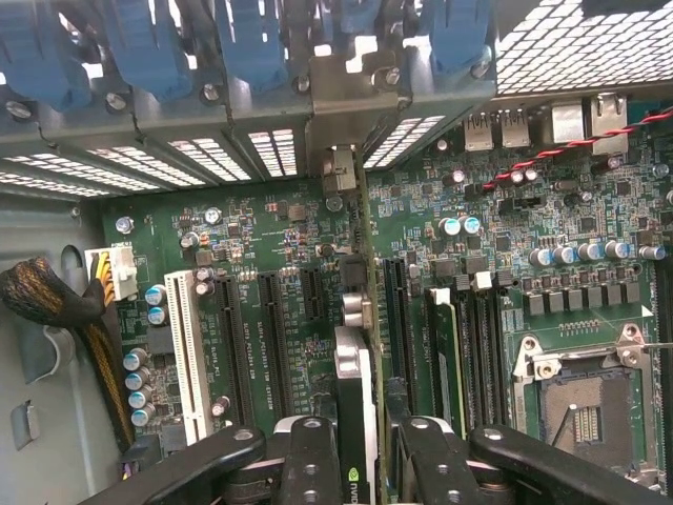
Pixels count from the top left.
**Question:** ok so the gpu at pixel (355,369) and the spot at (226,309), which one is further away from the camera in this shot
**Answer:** The spot at (226,309), I'd say.

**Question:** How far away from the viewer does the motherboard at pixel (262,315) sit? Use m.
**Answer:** Close to 0.203 m.

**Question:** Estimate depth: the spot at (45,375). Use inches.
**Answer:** Depth: 6.0 in.

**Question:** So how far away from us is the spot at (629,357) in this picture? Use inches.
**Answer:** Close to 8.4 in.

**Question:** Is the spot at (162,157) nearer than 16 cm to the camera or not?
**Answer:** yes

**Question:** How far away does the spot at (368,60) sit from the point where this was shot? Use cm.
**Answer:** Approximately 9.2 cm.

